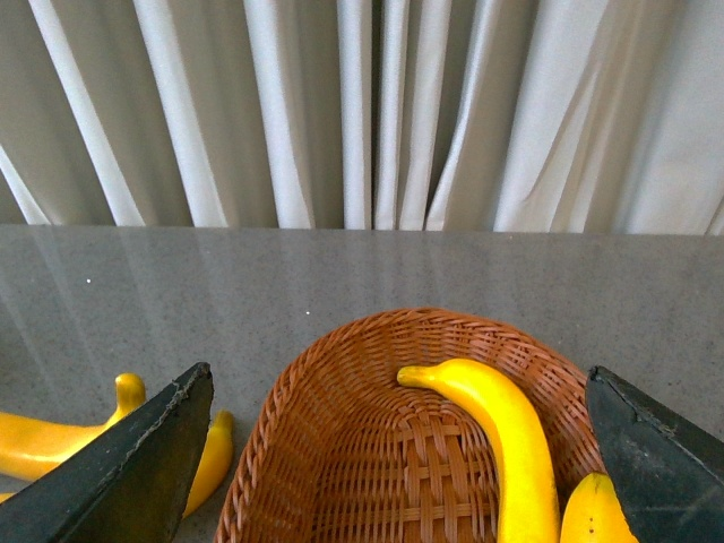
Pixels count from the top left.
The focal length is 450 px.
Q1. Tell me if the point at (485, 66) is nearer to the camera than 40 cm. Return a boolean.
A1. false

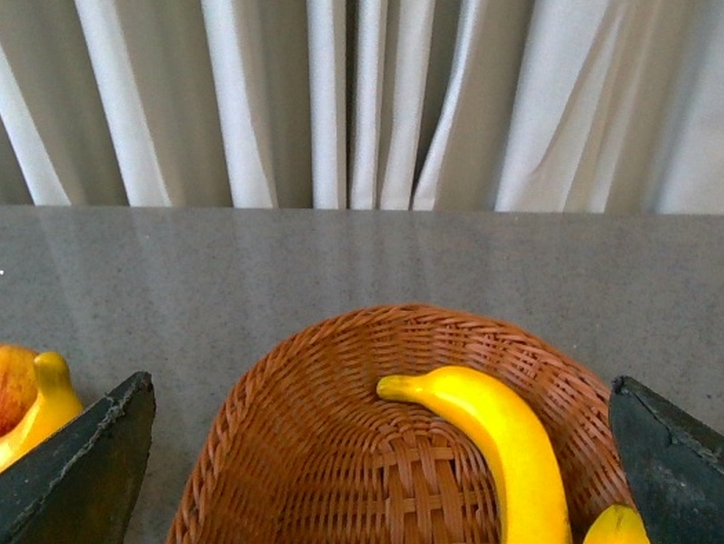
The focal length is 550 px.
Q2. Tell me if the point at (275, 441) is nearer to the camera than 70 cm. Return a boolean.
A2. true

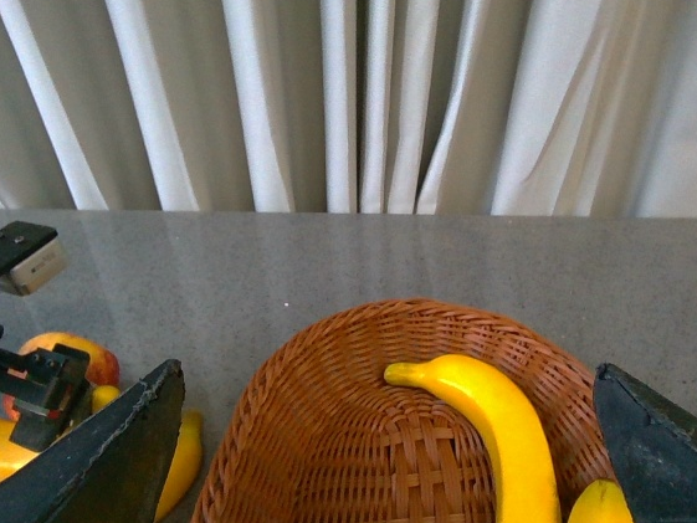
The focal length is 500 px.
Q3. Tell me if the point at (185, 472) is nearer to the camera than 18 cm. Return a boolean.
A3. false

